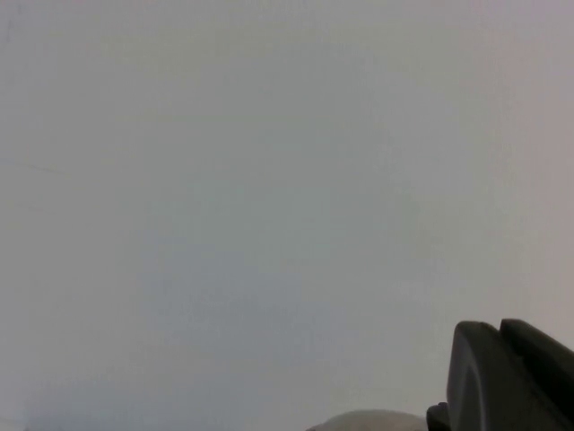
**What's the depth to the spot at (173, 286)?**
It's roughly 596 mm from the lens.

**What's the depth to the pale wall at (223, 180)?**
It's roughly 565 mm from the lens.

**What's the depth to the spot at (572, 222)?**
It's roughly 590 mm from the lens.

